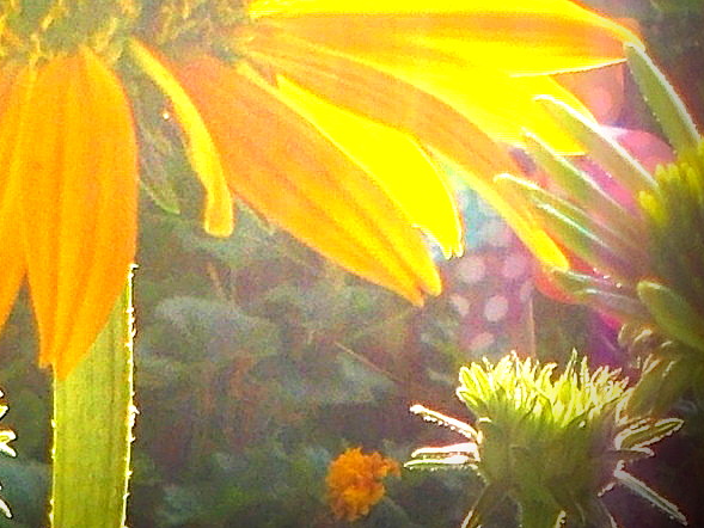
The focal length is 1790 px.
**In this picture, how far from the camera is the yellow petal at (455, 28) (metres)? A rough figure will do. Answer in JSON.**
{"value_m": 0.15}

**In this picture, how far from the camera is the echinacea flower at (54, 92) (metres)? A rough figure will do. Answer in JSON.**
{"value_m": 0.14}

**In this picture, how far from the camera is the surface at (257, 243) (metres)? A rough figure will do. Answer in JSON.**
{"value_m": 0.15}

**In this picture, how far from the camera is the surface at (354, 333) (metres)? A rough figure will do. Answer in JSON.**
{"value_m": 0.15}

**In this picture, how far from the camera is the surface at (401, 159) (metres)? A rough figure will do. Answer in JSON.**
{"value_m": 0.15}

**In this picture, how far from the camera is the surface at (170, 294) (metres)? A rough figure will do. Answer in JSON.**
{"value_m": 0.15}

